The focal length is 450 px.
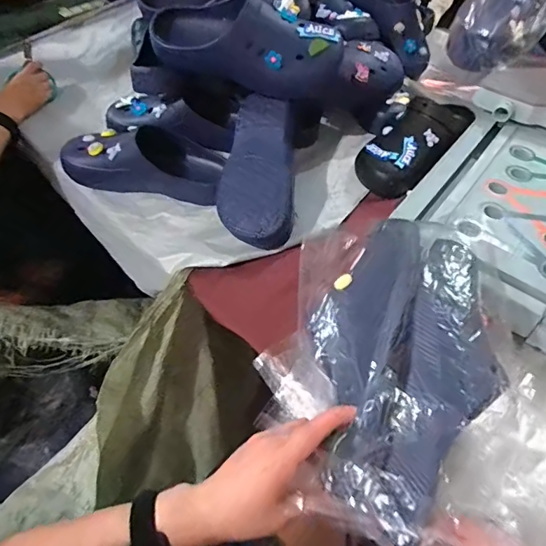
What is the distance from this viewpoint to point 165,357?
65.1cm

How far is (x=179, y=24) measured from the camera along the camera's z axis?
0.715 metres

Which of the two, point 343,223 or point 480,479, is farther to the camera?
point 343,223

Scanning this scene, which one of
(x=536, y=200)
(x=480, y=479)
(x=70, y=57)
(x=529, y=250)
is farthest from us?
(x=70, y=57)

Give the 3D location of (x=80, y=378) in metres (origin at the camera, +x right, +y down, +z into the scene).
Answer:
(-0.353, 0.188, 0.841)

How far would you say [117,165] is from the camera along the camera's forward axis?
69.6 cm

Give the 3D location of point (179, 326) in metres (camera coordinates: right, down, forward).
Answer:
(-0.134, 0.074, 0.653)

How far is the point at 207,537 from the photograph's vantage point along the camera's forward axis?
15.58 inches

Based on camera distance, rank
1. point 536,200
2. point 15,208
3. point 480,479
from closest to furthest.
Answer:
1. point 480,479
2. point 536,200
3. point 15,208

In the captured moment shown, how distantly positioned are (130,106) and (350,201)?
428mm

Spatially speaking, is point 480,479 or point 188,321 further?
point 188,321

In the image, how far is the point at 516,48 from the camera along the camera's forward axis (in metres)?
0.865

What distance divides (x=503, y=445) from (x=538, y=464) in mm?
34

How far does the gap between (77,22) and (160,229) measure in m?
0.786

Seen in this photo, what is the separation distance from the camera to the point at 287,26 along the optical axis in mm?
655

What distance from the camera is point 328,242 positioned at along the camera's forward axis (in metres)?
0.572

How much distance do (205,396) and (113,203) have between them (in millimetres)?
342

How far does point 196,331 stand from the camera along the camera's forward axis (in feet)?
2.212

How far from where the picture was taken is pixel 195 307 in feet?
2.159

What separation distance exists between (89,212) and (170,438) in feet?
1.274

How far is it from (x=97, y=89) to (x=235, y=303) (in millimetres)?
608

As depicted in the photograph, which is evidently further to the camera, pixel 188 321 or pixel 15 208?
pixel 15 208

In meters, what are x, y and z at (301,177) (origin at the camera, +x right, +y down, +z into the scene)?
(0.049, -0.167, 0.762)
